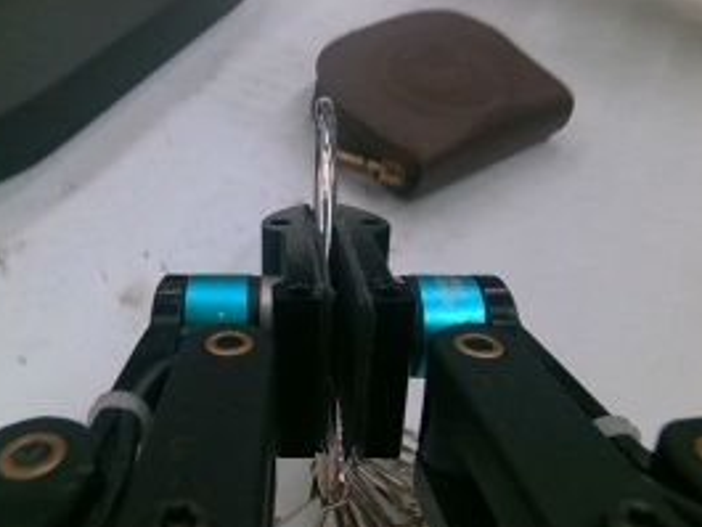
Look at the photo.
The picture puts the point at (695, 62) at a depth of 368 mm.
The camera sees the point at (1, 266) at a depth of 185 mm.
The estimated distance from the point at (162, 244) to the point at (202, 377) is 150 mm.
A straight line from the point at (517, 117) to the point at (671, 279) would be 89 mm long.
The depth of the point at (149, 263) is 199 mm.
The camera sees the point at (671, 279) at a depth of 247 mm.
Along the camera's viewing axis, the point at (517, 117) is 257 mm out.
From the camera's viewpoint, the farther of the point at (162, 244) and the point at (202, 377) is the point at (162, 244).
